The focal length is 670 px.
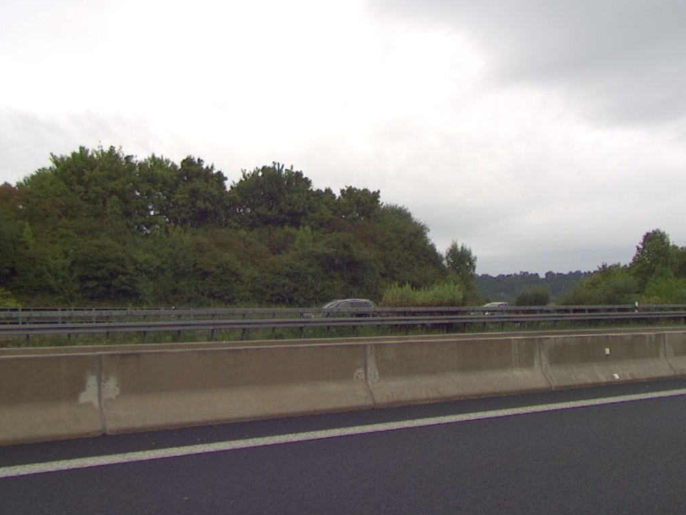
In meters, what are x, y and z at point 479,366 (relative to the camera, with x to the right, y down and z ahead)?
(1.99, 1.55, 10.06)

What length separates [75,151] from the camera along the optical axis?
49.6 m

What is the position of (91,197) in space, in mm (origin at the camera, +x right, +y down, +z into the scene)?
(-19109, -4434, 49011)

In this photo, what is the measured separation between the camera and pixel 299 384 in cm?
806

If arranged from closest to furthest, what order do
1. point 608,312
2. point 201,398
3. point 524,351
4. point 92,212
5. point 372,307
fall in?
1. point 201,398
2. point 524,351
3. point 372,307
4. point 608,312
5. point 92,212

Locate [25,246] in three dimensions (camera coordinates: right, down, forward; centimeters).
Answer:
(-2038, -71, 4085)

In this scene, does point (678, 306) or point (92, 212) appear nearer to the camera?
point (678, 306)

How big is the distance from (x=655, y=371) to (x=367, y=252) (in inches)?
1691

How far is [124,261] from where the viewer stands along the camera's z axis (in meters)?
43.6

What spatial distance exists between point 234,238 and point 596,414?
1764 inches

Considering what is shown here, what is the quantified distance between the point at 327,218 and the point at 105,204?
809 inches

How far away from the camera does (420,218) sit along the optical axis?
218ft

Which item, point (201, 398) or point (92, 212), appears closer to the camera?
point (201, 398)

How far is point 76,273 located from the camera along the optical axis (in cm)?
4192

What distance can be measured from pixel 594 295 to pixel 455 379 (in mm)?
32262

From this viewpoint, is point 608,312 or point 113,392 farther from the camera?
point 608,312

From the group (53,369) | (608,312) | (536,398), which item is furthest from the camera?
(608,312)

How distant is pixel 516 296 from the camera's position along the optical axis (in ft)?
122

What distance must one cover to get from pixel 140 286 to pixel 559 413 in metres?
39.4

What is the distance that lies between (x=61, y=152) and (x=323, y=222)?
2291 centimetres

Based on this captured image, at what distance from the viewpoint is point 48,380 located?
251 inches

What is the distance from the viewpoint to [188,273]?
46983 mm

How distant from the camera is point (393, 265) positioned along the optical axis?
60.4 meters
